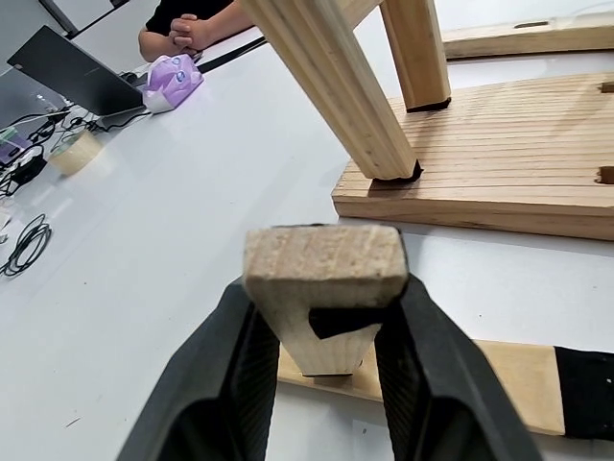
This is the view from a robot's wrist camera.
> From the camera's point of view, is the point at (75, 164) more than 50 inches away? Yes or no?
No
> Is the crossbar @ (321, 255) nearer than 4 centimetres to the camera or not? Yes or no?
No
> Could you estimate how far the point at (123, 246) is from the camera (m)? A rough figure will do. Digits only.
0.37
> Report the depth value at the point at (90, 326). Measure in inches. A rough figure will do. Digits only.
12
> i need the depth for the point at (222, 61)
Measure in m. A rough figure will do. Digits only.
0.72
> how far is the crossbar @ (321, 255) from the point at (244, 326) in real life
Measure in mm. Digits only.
24
